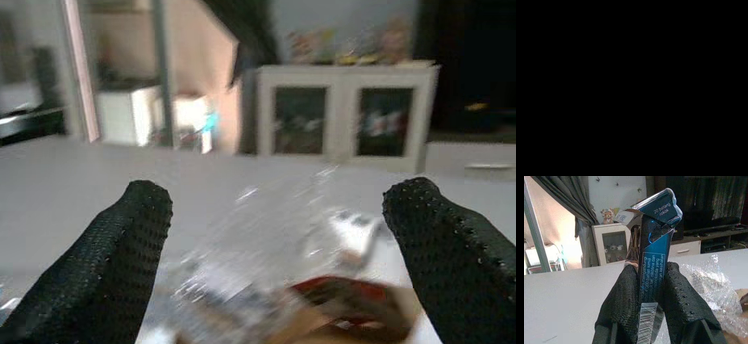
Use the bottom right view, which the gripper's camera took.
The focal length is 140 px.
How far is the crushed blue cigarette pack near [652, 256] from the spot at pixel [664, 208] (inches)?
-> 1.1 inches
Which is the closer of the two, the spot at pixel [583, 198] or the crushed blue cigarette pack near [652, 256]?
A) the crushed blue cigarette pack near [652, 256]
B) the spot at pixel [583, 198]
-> A
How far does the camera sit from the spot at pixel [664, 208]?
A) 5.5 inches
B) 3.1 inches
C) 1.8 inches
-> B
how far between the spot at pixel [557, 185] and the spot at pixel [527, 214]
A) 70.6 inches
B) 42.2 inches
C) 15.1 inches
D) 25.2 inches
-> C
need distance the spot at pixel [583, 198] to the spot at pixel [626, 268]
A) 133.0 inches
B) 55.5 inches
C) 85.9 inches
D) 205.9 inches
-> B
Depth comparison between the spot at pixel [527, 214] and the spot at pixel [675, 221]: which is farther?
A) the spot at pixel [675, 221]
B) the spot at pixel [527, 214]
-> B
